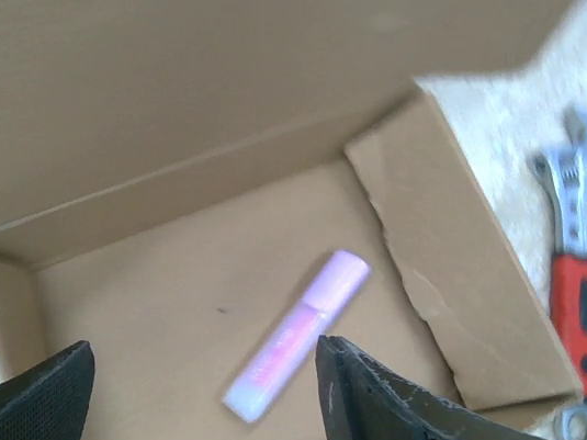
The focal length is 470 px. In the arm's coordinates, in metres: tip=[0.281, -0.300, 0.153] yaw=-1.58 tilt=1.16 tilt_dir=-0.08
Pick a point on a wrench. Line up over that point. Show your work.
Wrench: pixel (566, 165)
Where the gripper would land: (183, 378)
Offset right in the picture ≈ 0.280 m
Offset up in the picture ≈ 0.159 m
Picture right, in the arm's axes = (cos(yaw), sin(yaw)) = (cos(-1.58), sin(-1.58)) = (-0.009, -1.000)
Picture up, in the arm's axes = (-sin(yaw), cos(yaw)) = (1.000, -0.009)
Move = offset right × picture right + offset up × picture up = 0.280 × (-0.009, -1.000) + 0.159 × (1.000, -0.009) = (0.156, -0.281) m
New position = tip + move = (0.281, -0.300) + (0.156, -0.281) = (0.437, -0.581) m
Length of the move = √(0.156² + (-0.281)²) = 0.321 m
Lined up already (within 0.02 m)? 0.321 ≥ 0.02, so no
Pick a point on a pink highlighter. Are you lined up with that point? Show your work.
Pink highlighter: pixel (279, 359)
Where the gripper would land: (183, 378)
Offset right in the picture ≈ 0.054 m
Offset up in the picture ≈ 0.010 m
Picture right, in the arm's axes = (cos(yaw), sin(yaw)) = (cos(-1.58), sin(-1.58)) = (-0.009, -1.000)
Picture up, in the arm's axes = (-sin(yaw), cos(yaw)) = (1.000, -0.009)
Move = offset right × picture right + offset up × picture up = 0.054 × (-0.009, -1.000) + 0.010 × (1.000, -0.009) = (0.010, -0.054) m
New position = tip + move = (0.281, -0.300) + (0.010, -0.054) = (0.291, -0.354) m
Length of the move = √(0.010² + (-0.054)²) = 0.055 m
Lined up (within 0.02 m)? 0.055 ≥ 0.02, so no
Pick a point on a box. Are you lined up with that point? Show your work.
Box: pixel (108, 137)
Where the gripper would land: (183, 378)
Offset right in the picture ≈ -0.041 m
Offset up in the picture ≈ 0.090 m
Picture right, in the arm's axes = (cos(yaw), sin(yaw)) = (cos(-1.58), sin(-1.58)) = (-0.009, -1.000)
Picture up, in the arm's axes = (-sin(yaw), cos(yaw)) = (1.000, -0.009)
Move = offset right × picture right + offset up × picture up = -0.041 × (-0.009, -1.000) + 0.090 × (1.000, -0.009) = (0.090, 0.040) m
New position = tip + move = (0.281, -0.300) + (0.090, 0.040) = (0.371, -0.260) m
Length of the move = √(0.090² + 0.040²) = 0.098 m
Lined up (within 0.02 m)? 0.098 ≥ 0.02, so no
